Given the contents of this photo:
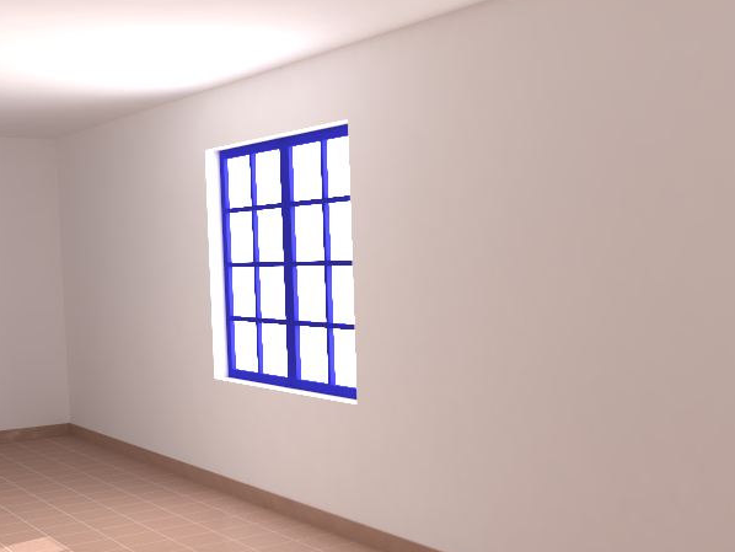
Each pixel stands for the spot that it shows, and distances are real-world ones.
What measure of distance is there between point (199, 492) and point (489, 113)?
138 inches

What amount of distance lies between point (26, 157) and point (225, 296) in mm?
3223

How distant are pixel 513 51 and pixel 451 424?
5.40 feet

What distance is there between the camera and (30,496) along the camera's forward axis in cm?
705

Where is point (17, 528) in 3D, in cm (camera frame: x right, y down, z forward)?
(-194, 140, 621)

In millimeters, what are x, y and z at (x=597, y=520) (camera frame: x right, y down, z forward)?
(877, 933, 4065)

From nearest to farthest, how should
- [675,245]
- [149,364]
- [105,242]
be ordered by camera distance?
[675,245], [149,364], [105,242]

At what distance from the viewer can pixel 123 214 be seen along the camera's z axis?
822 centimetres

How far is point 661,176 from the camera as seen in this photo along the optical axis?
3742mm

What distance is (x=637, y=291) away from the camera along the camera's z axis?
3.86 m

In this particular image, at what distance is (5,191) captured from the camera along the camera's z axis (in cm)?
928

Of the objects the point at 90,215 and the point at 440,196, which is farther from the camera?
the point at 90,215

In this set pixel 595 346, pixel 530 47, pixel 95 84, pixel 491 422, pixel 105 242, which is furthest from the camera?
pixel 105 242

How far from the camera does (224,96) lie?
6.69 m

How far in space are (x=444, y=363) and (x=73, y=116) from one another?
4232 millimetres

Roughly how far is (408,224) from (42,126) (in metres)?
4.44

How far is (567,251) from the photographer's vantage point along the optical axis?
4166mm

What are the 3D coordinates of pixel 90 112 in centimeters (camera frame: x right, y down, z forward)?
(-191, -113, 782)

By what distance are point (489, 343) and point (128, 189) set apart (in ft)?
14.0

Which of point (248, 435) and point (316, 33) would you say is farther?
point (248, 435)

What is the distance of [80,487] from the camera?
7255 mm

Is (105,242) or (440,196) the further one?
(105,242)

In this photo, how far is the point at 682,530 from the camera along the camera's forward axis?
370 cm
